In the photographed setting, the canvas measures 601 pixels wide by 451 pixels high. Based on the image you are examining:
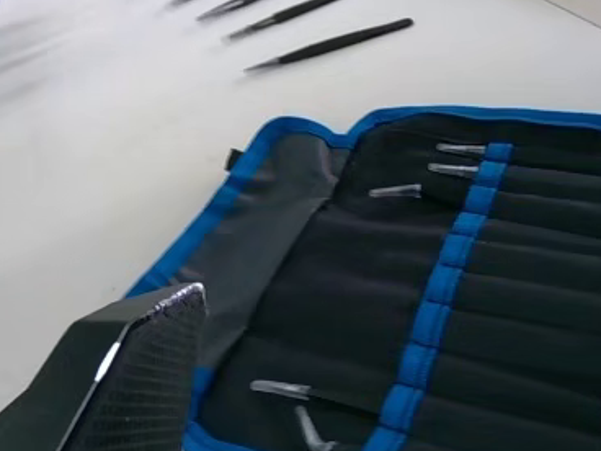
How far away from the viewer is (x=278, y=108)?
402mm

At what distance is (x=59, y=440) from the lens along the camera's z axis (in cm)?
6.0

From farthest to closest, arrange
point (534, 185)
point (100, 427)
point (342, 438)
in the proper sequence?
1. point (534, 185)
2. point (342, 438)
3. point (100, 427)

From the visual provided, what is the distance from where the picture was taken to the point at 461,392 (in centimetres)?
21.2

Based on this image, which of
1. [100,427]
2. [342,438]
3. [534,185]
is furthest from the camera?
[534,185]

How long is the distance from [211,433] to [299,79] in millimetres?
257

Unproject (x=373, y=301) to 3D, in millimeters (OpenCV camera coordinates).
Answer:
(30, 31, 258)

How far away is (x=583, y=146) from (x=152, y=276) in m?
0.212

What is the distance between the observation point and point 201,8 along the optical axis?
55.9 centimetres

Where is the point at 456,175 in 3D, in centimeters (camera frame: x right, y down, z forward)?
(7.5, -2.4, 30.0)

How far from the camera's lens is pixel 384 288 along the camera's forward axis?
26.1cm

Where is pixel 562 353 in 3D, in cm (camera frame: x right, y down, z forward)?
(9.1, 4.4, 21.1)

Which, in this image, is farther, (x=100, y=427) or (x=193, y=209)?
(x=193, y=209)

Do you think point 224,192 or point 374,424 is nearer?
point 374,424

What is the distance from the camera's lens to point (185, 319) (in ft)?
0.309

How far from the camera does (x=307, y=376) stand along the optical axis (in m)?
0.241

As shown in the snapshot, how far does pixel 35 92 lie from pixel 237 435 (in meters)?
0.403

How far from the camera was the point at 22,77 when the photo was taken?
0.566 meters

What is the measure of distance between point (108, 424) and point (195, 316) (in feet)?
0.108

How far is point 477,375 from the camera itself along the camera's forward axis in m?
0.216

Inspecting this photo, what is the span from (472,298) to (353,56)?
232 millimetres

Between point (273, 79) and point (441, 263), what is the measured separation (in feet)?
0.726

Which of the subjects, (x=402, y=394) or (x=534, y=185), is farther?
(x=534, y=185)
